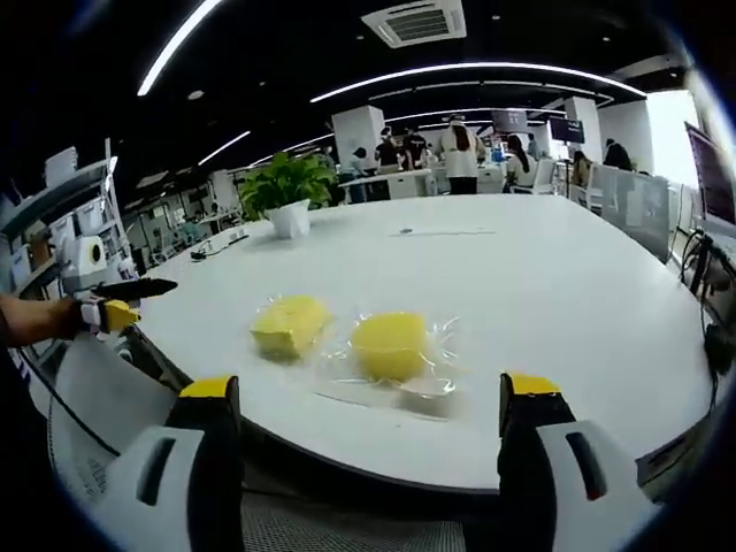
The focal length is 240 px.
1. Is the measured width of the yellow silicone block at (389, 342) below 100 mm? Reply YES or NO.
YES
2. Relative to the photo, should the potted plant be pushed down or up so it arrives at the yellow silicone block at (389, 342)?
down
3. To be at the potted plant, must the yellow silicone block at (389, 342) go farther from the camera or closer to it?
farther
